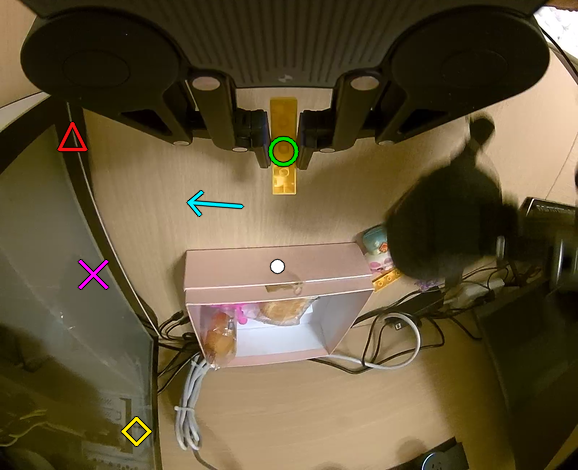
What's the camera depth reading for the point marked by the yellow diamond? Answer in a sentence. It's about 0.234 m away.
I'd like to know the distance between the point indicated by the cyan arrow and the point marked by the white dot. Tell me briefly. Best guess: 0.108 m.
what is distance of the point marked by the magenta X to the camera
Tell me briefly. About 0.190 m from the camera.
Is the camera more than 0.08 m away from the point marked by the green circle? yes
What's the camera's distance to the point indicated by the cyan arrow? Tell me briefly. 0.236 m, roughly.
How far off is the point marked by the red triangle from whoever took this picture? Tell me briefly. Estimated at 0.141 m.
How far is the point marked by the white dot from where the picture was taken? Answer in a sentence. Its depth is about 0.273 m.
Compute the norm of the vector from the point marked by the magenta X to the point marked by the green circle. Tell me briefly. roughly 0.198 m
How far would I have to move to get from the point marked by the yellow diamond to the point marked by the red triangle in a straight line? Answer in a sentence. The distance is about 0.346 m.
